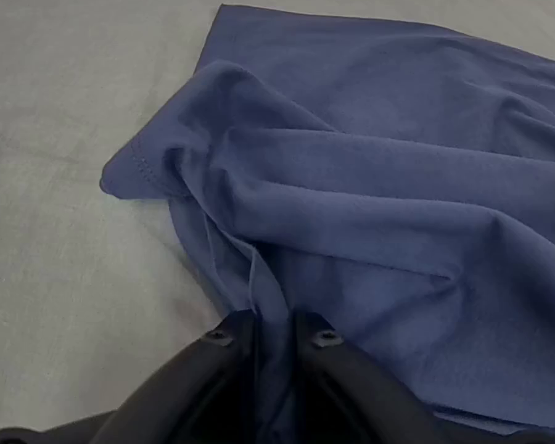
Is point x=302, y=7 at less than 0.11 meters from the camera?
No.

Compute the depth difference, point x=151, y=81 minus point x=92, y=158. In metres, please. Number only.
0.036

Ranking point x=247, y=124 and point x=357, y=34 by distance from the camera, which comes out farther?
point x=357, y=34

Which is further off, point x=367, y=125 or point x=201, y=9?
point x=201, y=9

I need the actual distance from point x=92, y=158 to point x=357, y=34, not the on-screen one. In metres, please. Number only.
0.192

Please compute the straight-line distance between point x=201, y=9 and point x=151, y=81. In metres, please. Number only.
0.111

